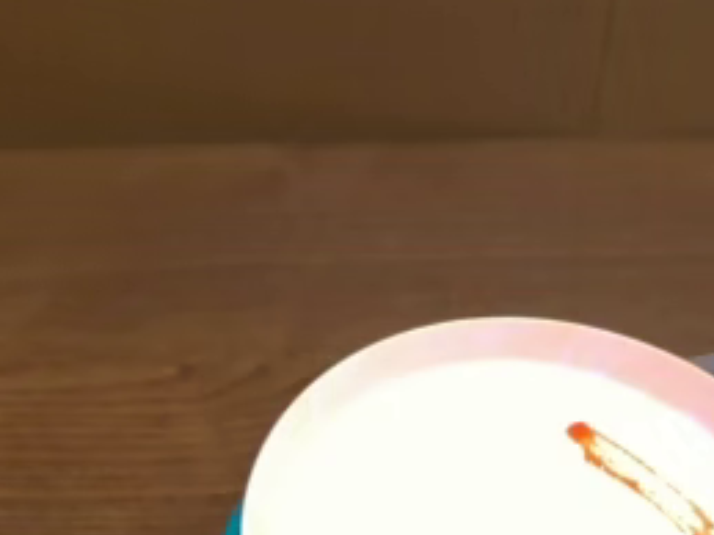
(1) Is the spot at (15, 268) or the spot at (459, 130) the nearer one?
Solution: the spot at (15, 268)
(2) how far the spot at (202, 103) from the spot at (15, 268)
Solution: 0.185m
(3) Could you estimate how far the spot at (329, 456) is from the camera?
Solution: 0.306m
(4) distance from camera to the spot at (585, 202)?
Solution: 0.527m
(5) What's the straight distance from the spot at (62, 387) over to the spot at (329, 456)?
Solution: 0.148m
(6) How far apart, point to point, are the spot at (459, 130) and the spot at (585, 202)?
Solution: 0.118m
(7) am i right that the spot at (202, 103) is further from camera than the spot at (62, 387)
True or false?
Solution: true
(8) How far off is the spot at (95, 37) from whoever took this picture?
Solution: 0.580m
